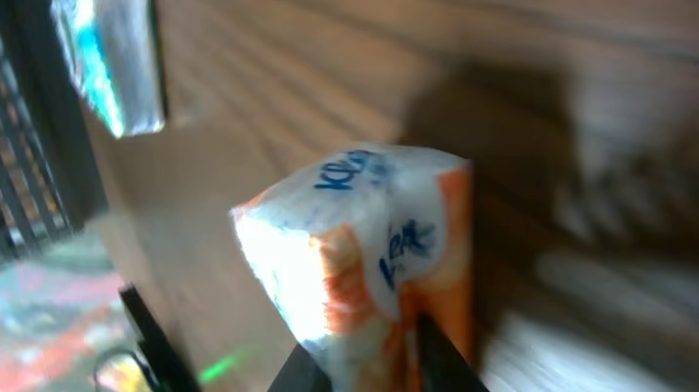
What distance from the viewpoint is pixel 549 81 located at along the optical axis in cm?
6.9

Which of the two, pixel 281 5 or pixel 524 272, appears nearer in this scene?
pixel 524 272

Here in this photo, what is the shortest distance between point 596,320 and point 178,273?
0.307m

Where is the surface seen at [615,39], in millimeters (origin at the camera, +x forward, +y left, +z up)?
(59, -39, 23)

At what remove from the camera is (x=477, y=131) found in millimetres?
82

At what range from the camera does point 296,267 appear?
6.4 cm

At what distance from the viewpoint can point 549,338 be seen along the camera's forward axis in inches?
3.29

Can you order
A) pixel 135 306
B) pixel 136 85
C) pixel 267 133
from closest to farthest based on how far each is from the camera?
pixel 267 133 < pixel 136 85 < pixel 135 306

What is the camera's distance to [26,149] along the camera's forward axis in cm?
43.1

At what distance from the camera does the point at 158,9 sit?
189mm

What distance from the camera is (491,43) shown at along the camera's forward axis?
0.074m

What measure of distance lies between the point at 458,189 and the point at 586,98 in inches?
1.05

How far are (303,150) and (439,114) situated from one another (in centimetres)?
5.6

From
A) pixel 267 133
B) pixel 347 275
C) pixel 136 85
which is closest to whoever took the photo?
pixel 347 275

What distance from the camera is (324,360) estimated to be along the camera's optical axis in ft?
0.231

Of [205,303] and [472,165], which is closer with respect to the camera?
[472,165]

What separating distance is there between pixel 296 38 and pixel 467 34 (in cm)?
5.7

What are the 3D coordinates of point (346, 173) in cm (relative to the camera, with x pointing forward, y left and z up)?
(7.4, 0.0, 0.4)

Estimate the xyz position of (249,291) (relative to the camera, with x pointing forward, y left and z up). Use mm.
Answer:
(214, 51, -49)

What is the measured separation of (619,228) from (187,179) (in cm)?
21.4

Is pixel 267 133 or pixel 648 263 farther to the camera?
pixel 267 133

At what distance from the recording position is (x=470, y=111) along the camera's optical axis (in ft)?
0.269

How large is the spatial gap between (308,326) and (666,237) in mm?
58
